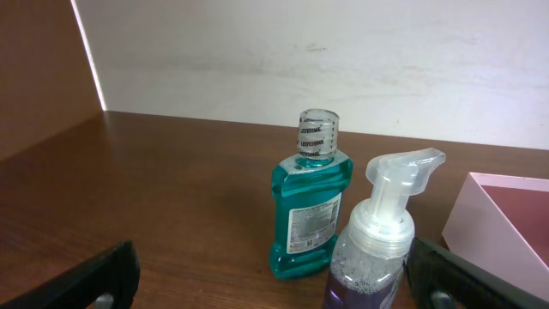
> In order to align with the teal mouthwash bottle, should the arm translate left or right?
right
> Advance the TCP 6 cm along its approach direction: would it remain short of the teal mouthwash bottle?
yes
